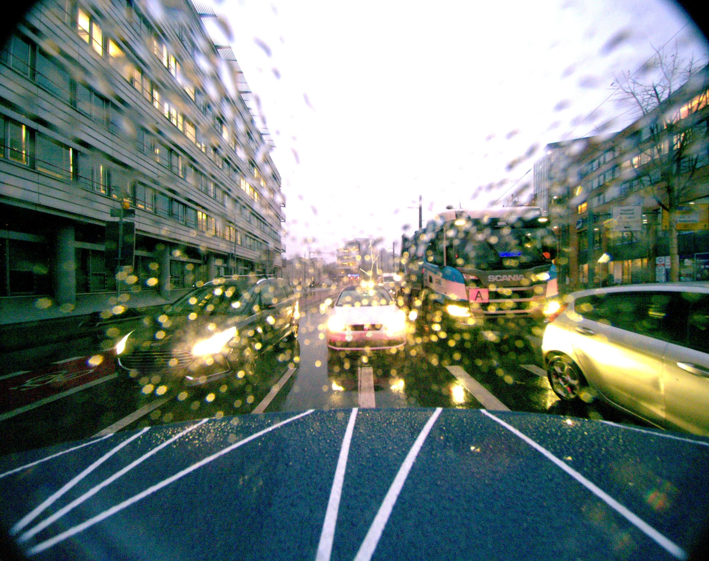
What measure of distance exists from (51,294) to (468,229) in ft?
54.0

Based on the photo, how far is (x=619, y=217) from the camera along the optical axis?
20.0 metres

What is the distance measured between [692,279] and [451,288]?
142 ft

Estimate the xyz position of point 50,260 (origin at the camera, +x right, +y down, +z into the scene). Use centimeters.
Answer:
(-1318, -99, 1076)

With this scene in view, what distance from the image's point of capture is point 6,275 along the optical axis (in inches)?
363

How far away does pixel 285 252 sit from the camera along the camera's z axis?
173 feet

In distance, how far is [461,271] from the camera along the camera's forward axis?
5.27 metres

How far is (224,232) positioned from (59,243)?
548 inches

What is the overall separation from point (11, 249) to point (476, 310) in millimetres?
16603

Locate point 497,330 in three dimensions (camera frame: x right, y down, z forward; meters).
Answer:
(2.88, 0.96, 5.06)

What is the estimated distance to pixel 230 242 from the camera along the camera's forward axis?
25017mm

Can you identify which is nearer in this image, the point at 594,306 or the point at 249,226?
the point at 594,306

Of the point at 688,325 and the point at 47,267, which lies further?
the point at 47,267

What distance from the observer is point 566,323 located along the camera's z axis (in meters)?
3.05

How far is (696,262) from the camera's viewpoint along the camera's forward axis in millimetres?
27992

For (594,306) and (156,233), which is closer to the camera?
(594,306)

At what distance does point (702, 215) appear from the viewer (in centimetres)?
1973

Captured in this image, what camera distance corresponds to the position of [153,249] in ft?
54.5

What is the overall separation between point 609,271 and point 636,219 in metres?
27.0

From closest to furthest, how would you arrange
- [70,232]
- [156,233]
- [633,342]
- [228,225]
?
[633,342] → [70,232] → [156,233] → [228,225]

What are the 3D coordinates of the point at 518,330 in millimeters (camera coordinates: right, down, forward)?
(3333, 964, 5099)

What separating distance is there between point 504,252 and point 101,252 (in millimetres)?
17983

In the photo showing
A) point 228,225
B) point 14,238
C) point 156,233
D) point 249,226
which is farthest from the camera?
point 249,226
